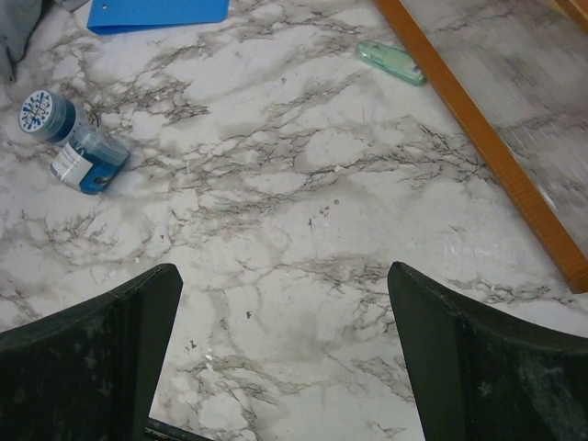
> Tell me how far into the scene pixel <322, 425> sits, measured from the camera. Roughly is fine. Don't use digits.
Thirty-six centimetres
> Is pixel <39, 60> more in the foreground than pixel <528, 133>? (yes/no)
No
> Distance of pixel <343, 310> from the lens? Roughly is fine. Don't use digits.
Thirty-seven centimetres
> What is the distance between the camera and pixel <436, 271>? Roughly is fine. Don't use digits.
Thirty-five centimetres
